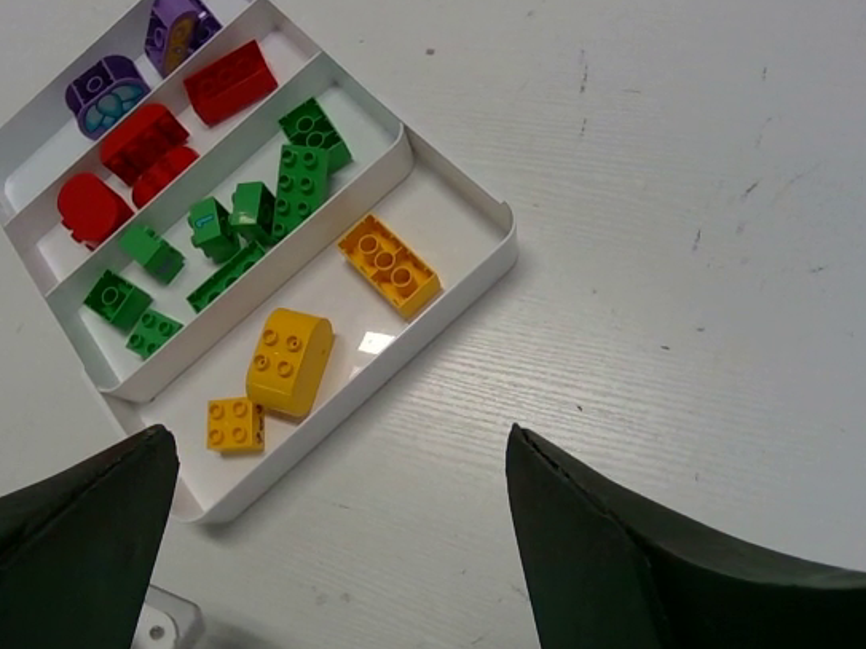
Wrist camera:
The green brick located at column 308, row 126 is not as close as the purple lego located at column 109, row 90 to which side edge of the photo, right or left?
Left.
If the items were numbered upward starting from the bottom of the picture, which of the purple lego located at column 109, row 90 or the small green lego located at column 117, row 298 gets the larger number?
The purple lego.
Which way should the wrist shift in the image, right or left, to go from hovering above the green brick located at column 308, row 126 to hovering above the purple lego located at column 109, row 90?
Left.
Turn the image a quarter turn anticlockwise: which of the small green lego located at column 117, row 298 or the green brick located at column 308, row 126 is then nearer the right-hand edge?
The small green lego.
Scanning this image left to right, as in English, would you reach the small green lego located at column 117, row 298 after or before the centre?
Before.
